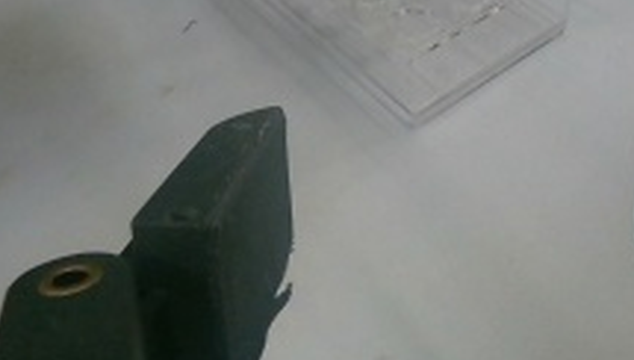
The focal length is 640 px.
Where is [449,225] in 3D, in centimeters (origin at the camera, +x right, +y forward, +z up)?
(4.3, 20.5, -1.5)

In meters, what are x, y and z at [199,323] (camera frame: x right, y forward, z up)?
(-0.013, 0.079, -0.017)

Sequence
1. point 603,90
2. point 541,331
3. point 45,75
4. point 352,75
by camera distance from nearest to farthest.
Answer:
point 541,331 < point 603,90 < point 352,75 < point 45,75

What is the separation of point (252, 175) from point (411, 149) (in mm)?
145

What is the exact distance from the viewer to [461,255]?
0.20 metres

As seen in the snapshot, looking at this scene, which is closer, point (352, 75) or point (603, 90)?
point (603, 90)

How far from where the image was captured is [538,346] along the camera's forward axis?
6.86 inches

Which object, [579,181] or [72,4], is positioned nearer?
[579,181]

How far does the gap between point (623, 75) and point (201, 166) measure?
0.19 meters

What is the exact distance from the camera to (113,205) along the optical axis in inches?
9.47

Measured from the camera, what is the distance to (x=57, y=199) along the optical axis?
9.77 inches

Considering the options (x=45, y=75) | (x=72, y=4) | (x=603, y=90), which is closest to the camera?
(x=603, y=90)

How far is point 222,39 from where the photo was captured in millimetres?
286

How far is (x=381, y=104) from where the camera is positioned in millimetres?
243

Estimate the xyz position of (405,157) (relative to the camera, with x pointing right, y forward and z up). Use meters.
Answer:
(0.032, 0.225, 0.008)

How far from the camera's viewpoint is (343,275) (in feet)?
0.66

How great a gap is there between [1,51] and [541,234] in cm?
25.2

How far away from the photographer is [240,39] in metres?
0.28

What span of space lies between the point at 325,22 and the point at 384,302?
0.448ft

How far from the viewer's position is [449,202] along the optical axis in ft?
0.69

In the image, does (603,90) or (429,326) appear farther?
(603,90)

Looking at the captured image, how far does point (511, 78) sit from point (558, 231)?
7.1cm
